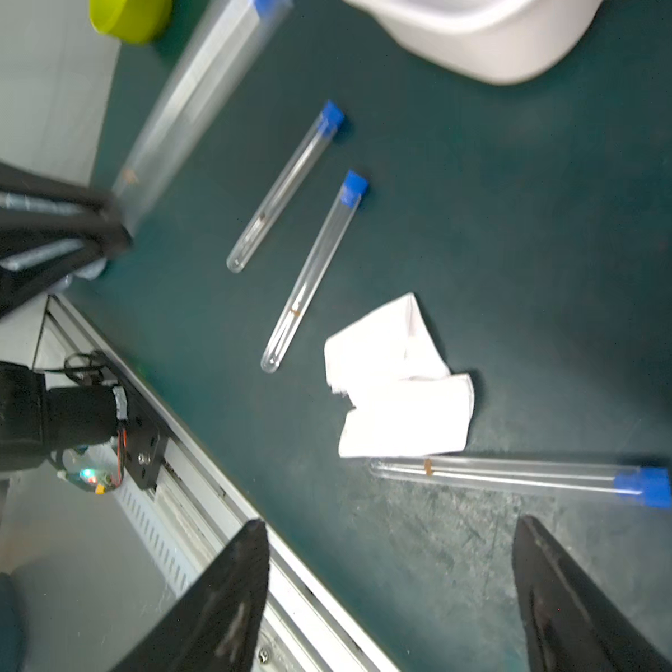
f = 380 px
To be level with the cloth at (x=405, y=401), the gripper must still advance 13.6 cm.
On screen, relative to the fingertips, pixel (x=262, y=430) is higher.
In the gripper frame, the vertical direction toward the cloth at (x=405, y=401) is down.
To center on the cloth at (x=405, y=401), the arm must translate right.
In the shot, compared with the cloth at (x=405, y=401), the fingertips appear lower.
